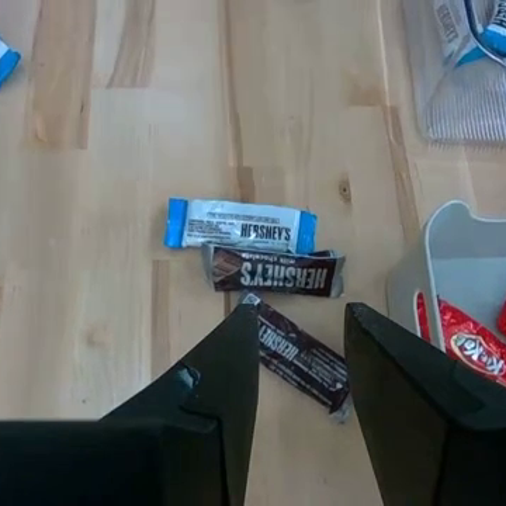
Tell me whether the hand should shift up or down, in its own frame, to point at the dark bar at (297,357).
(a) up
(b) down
(b)
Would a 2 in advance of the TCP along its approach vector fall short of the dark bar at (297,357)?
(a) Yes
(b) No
(a)
